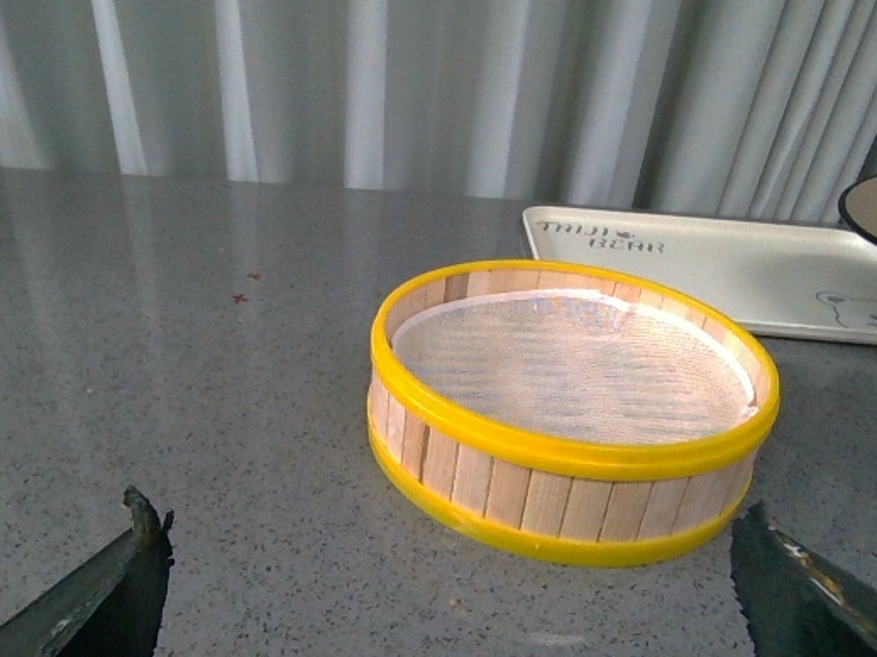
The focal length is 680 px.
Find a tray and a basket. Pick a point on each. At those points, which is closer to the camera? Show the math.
Tray: at (784, 280), depth ≈ 64.8 cm
Basket: at (559, 495), depth ≈ 29.6 cm
Comparison: 29.6 < 64.8
Closer to the camera: basket
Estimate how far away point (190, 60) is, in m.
0.769
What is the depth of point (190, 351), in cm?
46.8
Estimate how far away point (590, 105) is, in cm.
76.3
